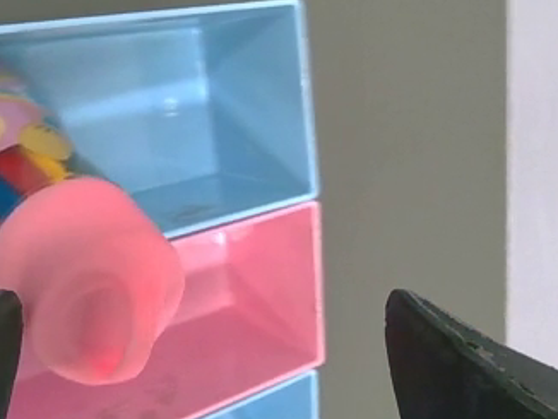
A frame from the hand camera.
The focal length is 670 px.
what's the real distance the surface at column 264, row 70 to the surface at column 553, row 197
Measure in inches. Roughly is fine.

Approximately 10 inches.

So is the surface at column 273, row 320 further from the camera than 5 inches, would you say? Answer yes or no.

Yes.

What's the straight distance from the surface at column 195, row 161 over to the surface at column 521, row 183? Measure in inches. Roughly is fine.

Approximately 10 inches.

